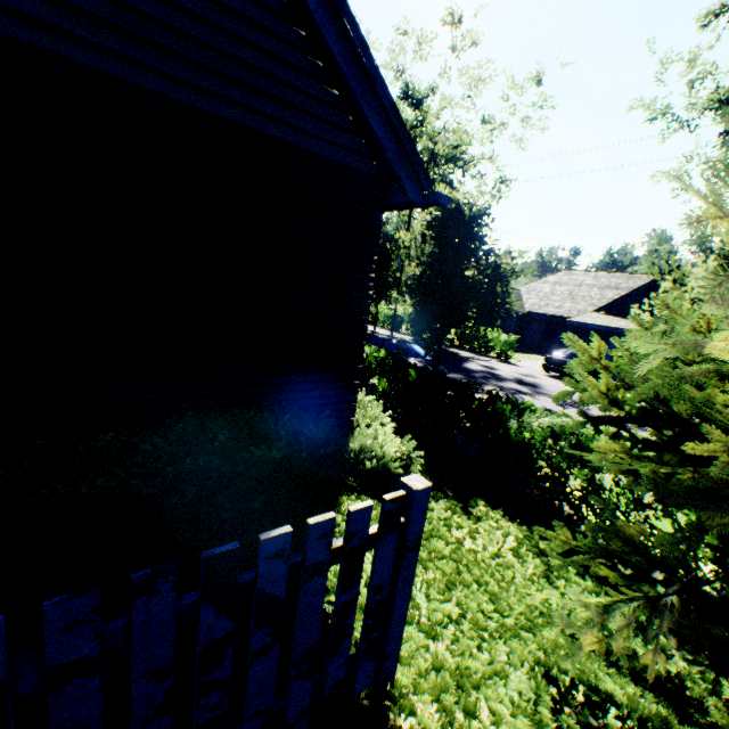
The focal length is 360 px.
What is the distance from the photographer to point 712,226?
62.6 inches

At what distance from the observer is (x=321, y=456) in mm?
4504

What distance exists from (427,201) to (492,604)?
437cm

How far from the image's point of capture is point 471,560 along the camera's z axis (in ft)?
13.5

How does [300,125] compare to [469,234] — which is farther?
[469,234]

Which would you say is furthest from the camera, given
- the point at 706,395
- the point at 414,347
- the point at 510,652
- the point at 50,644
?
the point at 414,347

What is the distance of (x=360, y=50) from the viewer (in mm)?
3533

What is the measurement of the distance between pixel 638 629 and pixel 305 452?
13.7 feet

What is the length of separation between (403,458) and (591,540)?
2414 mm

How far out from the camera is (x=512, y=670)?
2732mm

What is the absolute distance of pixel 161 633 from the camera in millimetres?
1229

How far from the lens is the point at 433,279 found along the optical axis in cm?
1094

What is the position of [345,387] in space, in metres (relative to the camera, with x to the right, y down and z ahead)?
(-0.27, 0.34, 5.24)

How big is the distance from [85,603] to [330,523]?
841 mm

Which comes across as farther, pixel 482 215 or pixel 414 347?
pixel 414 347

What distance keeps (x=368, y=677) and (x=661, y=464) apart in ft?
10.2

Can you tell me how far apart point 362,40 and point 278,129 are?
3.77ft

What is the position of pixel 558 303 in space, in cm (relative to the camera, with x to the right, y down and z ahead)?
(1728, -542, 3244)

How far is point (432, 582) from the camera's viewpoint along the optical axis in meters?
3.37

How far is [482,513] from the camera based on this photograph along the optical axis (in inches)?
223

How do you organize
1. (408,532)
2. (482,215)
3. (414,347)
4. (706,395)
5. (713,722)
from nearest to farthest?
(408,532)
(706,395)
(713,722)
(482,215)
(414,347)

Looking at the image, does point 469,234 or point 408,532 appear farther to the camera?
point 469,234

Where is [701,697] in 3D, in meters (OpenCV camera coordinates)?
(3.00, 2.97, 3.25)
